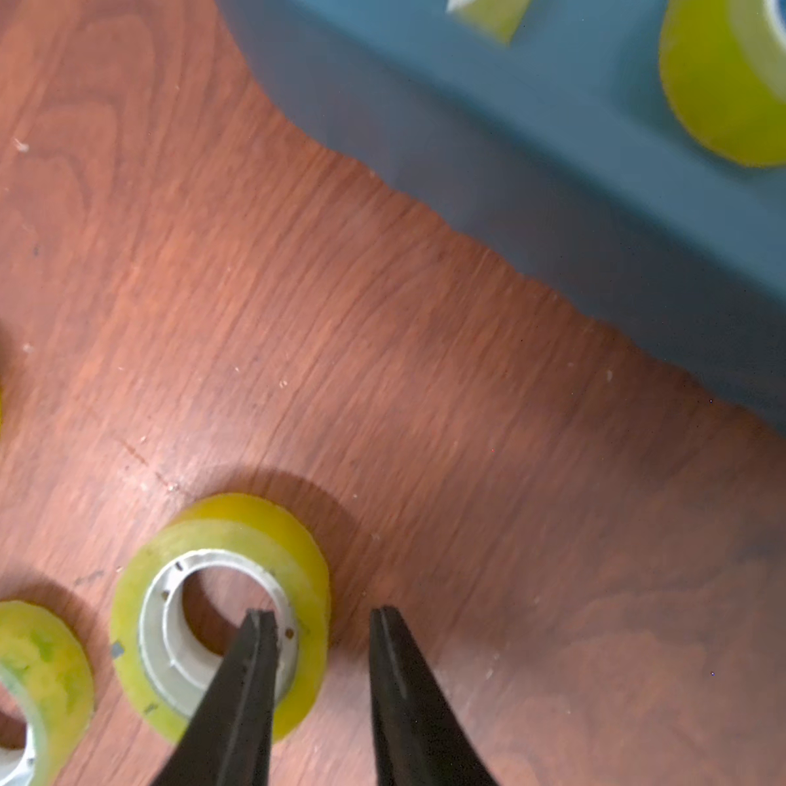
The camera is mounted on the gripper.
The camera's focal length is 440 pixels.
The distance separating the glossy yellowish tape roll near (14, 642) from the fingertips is 0.077 meters.
